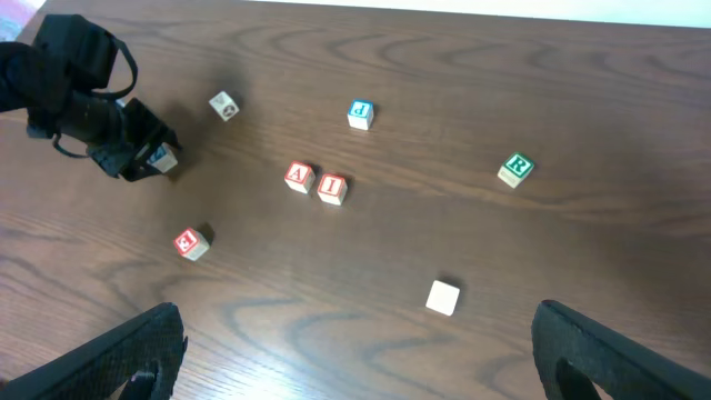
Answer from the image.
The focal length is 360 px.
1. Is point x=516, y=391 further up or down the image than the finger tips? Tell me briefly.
Point x=516, y=391 is further down in the image.
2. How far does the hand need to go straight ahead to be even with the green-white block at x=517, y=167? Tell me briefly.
About 14.7 in, forward only.
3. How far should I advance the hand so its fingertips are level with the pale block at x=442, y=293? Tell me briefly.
Around 10.4 in forward.
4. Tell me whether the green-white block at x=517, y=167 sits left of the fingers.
No
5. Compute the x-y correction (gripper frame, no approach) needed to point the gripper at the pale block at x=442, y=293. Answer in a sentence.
Aligning the claw with the pale block at x=442, y=293 in the tool frame takes 4.1 in to the right and 8.0 in down.
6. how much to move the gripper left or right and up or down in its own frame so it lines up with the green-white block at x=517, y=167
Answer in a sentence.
Shift 8.4 in to the right and 3.4 in down.
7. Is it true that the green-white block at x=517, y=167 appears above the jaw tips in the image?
Yes.
